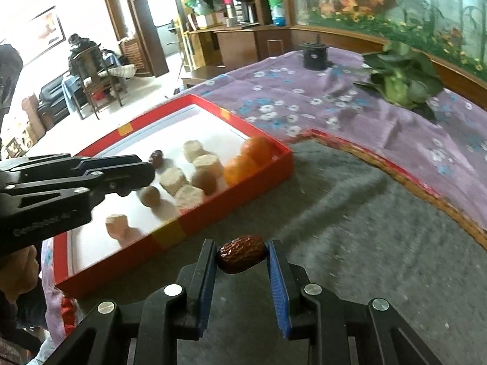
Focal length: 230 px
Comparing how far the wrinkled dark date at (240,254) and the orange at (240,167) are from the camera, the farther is the orange.
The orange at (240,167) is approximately 1.2 inches in width.
